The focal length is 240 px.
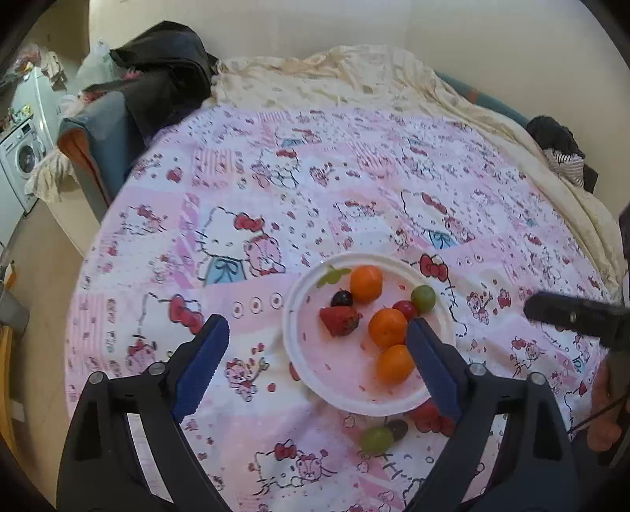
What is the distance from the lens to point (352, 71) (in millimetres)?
997

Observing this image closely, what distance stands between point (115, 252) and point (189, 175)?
7.04 inches

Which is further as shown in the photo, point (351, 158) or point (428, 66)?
point (428, 66)

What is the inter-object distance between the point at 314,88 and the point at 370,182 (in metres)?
0.724

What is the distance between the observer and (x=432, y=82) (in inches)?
38.42

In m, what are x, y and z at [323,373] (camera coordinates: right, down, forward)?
(0.006, 0.120, 0.218)

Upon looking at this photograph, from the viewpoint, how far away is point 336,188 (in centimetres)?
41.3

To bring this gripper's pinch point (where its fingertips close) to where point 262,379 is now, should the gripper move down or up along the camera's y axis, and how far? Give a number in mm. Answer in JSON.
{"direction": "down", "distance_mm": 90}

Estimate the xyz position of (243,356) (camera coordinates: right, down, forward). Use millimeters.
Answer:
(-76, 107, 228)

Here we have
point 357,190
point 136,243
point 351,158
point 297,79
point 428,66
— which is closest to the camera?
point 136,243

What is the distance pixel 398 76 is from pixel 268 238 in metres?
1.320

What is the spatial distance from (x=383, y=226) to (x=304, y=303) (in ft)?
0.571

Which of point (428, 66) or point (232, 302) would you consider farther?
point (428, 66)

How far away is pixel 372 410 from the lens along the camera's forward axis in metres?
0.183

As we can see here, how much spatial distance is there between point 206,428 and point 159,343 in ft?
0.328

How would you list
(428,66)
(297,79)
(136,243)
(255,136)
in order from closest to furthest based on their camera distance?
(136,243)
(255,136)
(297,79)
(428,66)

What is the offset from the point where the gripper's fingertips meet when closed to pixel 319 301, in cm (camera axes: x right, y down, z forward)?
(0.4, 2.0, 14.3)

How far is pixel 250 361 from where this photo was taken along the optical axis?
222 millimetres

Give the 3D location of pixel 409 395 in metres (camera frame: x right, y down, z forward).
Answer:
(0.093, 0.142, 0.199)

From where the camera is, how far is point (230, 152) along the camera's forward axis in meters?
0.433

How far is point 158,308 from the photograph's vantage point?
216 millimetres

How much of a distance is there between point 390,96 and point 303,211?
0.953 metres

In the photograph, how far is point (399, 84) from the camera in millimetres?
1018

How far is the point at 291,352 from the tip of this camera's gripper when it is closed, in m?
0.103

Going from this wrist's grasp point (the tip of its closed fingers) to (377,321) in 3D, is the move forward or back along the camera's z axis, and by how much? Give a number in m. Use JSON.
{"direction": "forward", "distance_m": 0.109}

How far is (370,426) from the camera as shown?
19.0 cm

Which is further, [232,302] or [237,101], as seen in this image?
[237,101]
